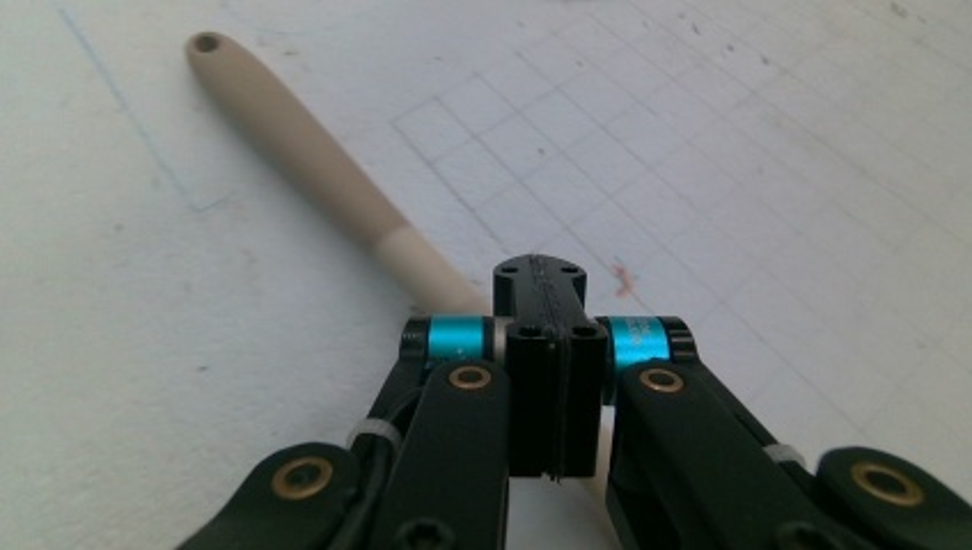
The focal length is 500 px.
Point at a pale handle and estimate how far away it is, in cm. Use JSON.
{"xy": [248, 90], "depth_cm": 17.3}
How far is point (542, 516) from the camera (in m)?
0.120
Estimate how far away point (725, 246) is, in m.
0.157
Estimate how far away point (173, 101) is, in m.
0.179
